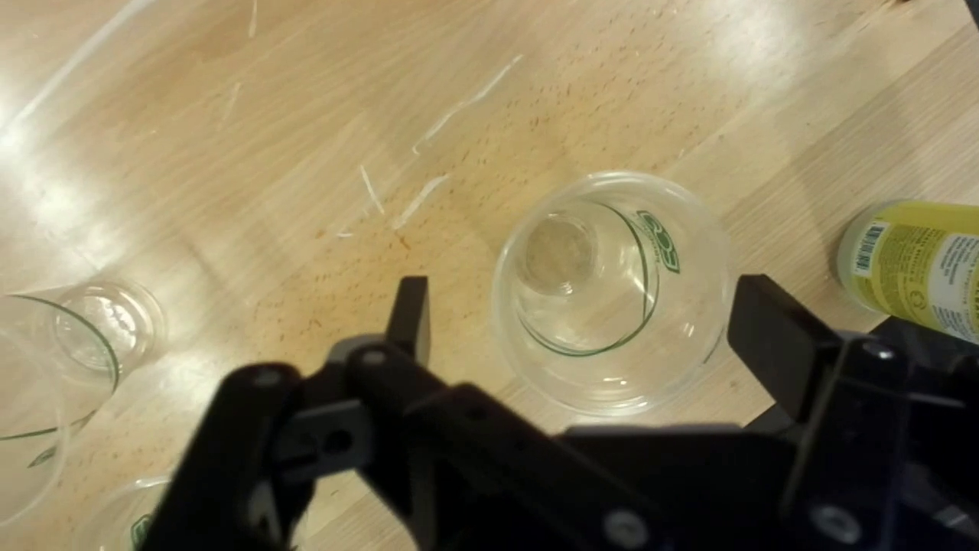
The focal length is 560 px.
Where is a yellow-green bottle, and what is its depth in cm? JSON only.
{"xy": [914, 264], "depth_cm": 28.4}
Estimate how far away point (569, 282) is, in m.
0.327
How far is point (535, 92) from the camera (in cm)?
30.4
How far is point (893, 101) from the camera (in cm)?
32.5
